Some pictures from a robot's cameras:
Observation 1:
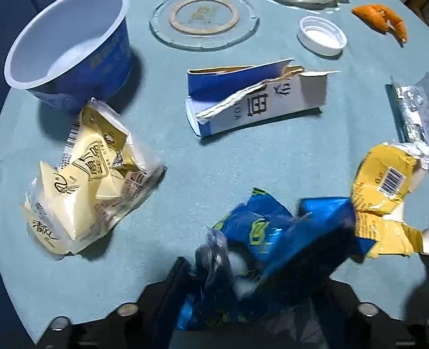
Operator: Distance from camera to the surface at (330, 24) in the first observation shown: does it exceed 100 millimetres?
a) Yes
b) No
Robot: a) Yes
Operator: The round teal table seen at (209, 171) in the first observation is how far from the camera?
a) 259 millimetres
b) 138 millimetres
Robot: b) 138 millimetres
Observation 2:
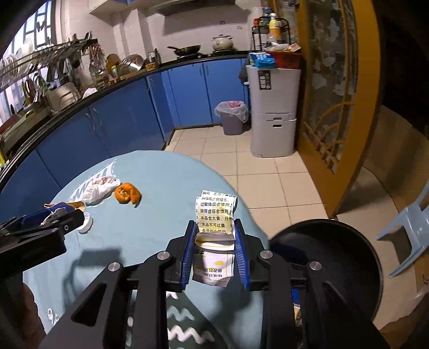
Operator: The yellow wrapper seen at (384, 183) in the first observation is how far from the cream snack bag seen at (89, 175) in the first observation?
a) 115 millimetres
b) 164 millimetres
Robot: b) 164 millimetres
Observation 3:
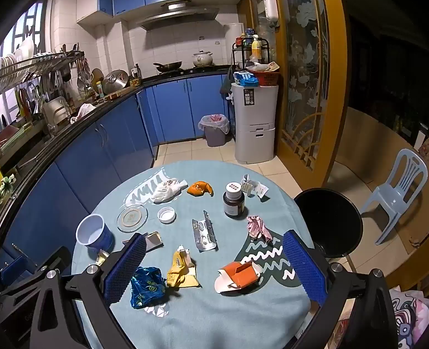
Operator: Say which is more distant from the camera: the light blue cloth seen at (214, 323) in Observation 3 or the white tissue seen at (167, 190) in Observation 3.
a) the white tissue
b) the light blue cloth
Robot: a) the white tissue
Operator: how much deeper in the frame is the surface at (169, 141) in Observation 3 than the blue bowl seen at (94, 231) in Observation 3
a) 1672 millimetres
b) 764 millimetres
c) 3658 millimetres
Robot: a) 1672 millimetres
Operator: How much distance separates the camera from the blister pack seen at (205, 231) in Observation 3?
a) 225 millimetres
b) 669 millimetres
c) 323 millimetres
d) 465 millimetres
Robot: c) 323 millimetres
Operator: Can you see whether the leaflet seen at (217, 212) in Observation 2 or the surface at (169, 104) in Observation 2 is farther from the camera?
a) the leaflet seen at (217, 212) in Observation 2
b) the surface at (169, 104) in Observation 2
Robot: b) the surface at (169, 104) in Observation 2
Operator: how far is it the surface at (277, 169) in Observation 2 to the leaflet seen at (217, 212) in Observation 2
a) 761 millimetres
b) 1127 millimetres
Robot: b) 1127 millimetres
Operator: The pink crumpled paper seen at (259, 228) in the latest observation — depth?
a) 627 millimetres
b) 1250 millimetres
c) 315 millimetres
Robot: c) 315 millimetres
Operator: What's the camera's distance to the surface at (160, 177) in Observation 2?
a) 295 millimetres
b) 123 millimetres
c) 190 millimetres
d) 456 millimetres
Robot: a) 295 millimetres
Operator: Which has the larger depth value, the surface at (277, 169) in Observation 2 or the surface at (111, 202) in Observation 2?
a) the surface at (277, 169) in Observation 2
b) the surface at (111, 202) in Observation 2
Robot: a) the surface at (277, 169) in Observation 2
